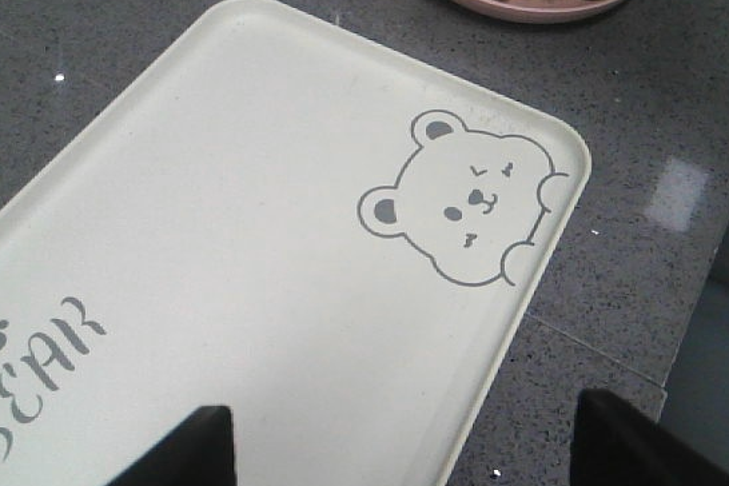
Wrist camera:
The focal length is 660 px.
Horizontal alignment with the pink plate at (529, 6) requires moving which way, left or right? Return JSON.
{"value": "right"}
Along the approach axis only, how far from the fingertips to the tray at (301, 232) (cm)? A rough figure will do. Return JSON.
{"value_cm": 25}
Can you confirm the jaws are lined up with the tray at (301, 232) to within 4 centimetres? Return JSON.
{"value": false}
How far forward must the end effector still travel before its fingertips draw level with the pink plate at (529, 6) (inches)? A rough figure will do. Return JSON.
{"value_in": 16}
